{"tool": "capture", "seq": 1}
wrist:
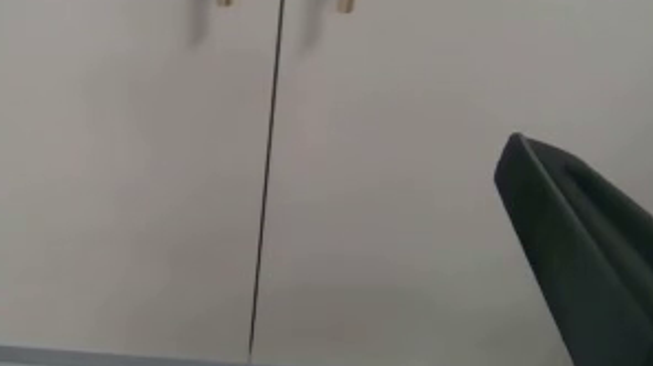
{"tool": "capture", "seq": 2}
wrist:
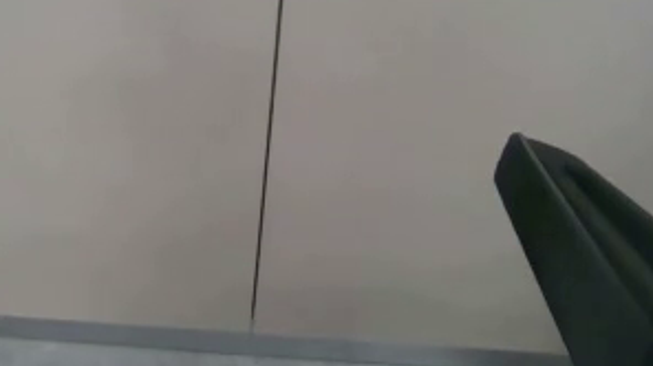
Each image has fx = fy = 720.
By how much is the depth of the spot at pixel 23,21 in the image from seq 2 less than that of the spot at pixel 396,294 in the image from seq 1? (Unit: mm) 220 mm
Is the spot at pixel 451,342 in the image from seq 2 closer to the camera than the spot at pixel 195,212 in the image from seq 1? no
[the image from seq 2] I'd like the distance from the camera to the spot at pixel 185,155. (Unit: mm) ~580 mm
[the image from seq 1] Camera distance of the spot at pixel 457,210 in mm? ~636 mm
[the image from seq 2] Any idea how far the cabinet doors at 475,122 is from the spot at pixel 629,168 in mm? ~132 mm
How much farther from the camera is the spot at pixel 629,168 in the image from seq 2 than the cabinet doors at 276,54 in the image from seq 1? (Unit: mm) 90 mm
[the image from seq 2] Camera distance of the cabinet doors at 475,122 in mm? ~575 mm
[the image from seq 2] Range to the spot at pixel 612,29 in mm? ~528 mm
